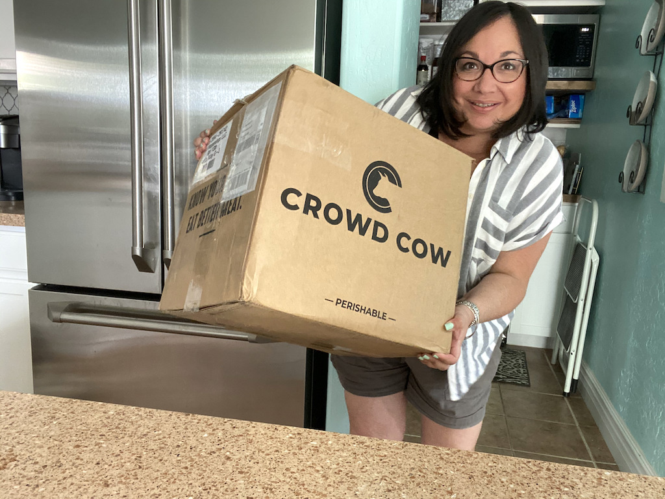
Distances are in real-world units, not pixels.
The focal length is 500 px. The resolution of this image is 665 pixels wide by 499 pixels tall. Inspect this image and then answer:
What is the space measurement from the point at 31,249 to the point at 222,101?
2.44 ft

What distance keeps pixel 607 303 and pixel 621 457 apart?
2.33ft

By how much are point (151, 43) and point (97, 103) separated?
23 cm

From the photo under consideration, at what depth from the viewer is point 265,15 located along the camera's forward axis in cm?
127

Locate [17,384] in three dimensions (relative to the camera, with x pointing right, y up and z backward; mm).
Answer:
(-1087, -464, -1729)

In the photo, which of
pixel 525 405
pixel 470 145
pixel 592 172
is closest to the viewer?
pixel 470 145

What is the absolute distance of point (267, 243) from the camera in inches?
20.9

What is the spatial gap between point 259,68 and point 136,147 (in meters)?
0.38

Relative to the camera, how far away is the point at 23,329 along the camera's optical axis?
1679mm

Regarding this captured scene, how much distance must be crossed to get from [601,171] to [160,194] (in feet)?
7.83

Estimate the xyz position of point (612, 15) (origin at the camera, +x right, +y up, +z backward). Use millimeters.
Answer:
(1548, 1289, -2771)

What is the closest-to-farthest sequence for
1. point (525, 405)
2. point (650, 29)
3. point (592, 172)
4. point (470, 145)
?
point (470, 145)
point (650, 29)
point (525, 405)
point (592, 172)

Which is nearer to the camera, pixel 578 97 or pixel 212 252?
pixel 212 252

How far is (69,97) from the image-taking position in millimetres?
1379

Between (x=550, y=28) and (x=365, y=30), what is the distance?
221 centimetres

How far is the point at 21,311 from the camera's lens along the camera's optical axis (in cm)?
167

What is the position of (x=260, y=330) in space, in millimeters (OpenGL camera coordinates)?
(-99, -111, -691)

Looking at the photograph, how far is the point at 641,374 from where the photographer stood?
1.83 meters

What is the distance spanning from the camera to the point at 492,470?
1.46ft

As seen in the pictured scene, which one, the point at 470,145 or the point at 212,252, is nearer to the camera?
the point at 212,252

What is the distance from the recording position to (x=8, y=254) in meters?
1.63

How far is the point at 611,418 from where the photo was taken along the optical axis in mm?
2115

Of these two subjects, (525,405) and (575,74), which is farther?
(575,74)
